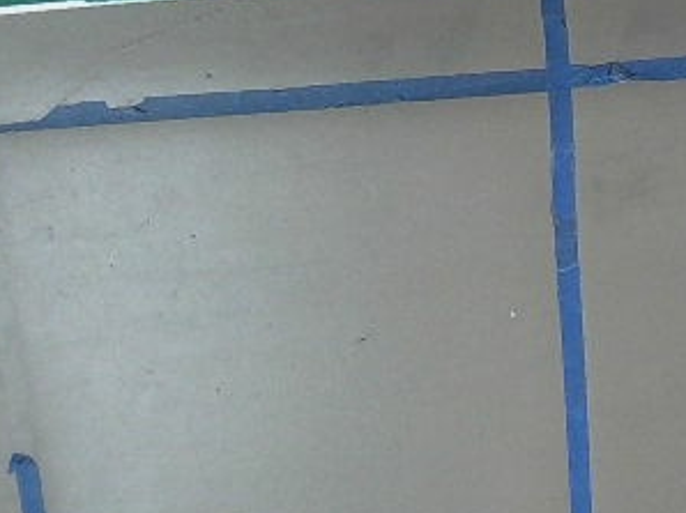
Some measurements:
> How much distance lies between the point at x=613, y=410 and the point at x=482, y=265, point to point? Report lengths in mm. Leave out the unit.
91
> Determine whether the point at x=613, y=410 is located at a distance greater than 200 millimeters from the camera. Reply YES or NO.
YES
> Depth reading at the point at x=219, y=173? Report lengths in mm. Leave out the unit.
466
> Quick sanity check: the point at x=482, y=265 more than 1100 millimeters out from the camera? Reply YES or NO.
NO
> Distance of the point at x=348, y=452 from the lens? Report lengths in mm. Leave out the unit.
497
